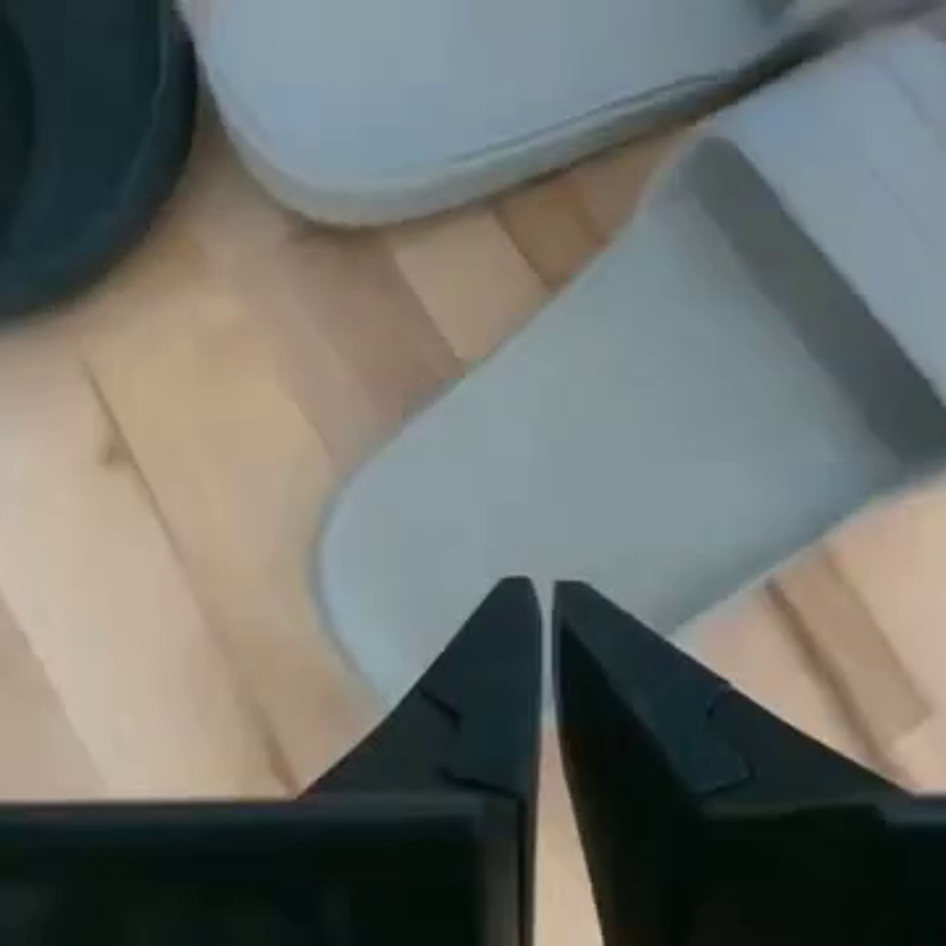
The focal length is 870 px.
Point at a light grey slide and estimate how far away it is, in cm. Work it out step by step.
Location: (834, 303)
Edge pixels: (638, 211), (825, 531)
Size in pixels = √((825 - 638)² + (531 - 211)²) = 371 px
True size ≈ 10.1 cm
Distance from the camera = focal length × true size / size in pixels = 870 × 10.1 / 371 = 23.7 cm
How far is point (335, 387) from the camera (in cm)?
23.4
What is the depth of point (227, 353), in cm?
23.4
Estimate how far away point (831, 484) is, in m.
0.228
